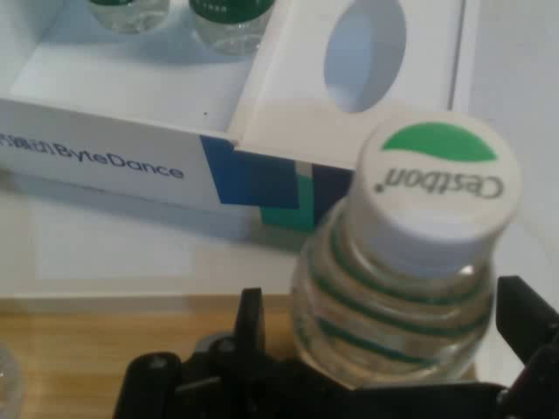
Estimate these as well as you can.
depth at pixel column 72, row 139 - 28 centimeters
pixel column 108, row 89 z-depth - 37 centimeters
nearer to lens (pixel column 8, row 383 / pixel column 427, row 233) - pixel column 427, row 233
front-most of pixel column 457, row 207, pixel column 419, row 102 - pixel column 457, row 207
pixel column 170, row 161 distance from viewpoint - 28 centimeters
